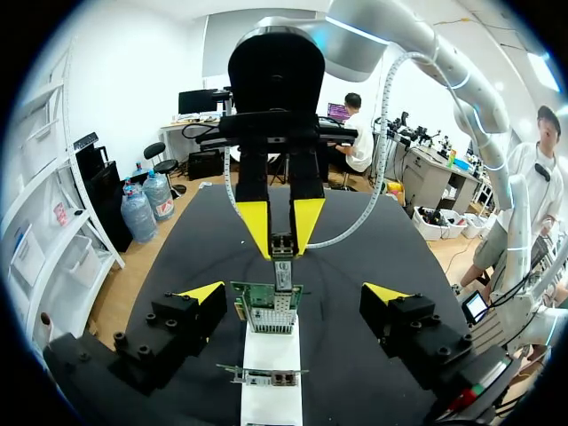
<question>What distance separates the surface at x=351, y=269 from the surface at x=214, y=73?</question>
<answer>approx. 332.0 cm</answer>
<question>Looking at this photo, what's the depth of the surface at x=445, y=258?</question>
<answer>approx. 138.2 cm</answer>
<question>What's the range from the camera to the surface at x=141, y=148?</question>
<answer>approx. 156.4 cm</answer>
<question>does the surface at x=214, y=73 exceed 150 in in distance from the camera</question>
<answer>no</answer>
